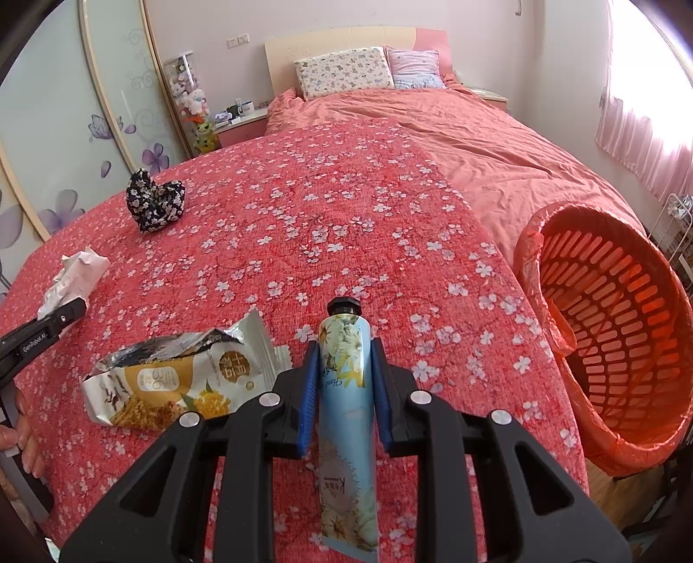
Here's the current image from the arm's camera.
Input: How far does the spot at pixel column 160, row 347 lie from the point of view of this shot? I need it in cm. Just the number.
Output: 11.8
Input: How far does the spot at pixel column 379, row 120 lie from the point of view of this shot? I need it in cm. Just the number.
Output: 35.1
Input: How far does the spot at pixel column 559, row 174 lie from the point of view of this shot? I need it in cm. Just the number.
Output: 68.7
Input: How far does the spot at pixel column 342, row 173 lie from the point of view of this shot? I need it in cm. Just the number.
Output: 24.5
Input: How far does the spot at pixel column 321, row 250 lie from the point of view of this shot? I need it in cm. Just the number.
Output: 17.8
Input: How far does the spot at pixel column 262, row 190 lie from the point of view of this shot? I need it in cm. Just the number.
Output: 24.6
